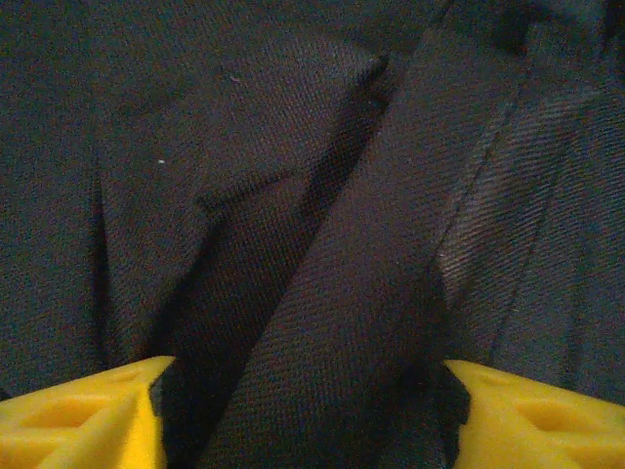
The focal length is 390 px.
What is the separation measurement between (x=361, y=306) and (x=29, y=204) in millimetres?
104

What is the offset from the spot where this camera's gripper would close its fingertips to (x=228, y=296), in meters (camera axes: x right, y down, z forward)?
(-0.022, -0.019, 0.008)

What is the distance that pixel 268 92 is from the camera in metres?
0.113

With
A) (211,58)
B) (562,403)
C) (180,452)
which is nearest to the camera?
(562,403)

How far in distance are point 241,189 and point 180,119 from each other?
0.032 metres

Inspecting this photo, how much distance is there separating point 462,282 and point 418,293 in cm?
1.2

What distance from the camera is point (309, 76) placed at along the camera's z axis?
0.366ft

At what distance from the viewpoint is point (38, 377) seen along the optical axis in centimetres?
10.5

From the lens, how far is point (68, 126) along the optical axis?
0.121 metres

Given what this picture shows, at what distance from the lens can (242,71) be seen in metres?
0.115

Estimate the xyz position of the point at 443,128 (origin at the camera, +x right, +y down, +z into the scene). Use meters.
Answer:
(0.033, -0.026, 0.092)

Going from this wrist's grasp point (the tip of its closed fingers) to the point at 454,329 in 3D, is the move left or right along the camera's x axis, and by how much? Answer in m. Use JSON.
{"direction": "right", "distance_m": 0.035}

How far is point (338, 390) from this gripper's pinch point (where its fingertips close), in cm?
1.5

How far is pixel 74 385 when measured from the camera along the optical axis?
0.247 feet

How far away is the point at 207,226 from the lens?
10.2 centimetres

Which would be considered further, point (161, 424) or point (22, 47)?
point (22, 47)

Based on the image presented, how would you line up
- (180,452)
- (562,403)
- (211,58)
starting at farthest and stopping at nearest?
1. (211,58)
2. (180,452)
3. (562,403)

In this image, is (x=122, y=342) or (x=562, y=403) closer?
(x=562, y=403)

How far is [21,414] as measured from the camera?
0.065 metres

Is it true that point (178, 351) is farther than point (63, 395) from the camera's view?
Yes

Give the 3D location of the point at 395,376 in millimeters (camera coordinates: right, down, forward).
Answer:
(20, 31, 84)

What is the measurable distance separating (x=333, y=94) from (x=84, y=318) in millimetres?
95

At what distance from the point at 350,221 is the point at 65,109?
0.101 meters

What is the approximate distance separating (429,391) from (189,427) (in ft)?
0.199

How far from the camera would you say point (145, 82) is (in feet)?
0.382

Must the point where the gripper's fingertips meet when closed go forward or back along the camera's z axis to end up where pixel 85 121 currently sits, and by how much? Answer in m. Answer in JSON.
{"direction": "forward", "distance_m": 0.027}

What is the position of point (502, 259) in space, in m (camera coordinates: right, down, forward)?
(0.050, 0.005, 0.097)
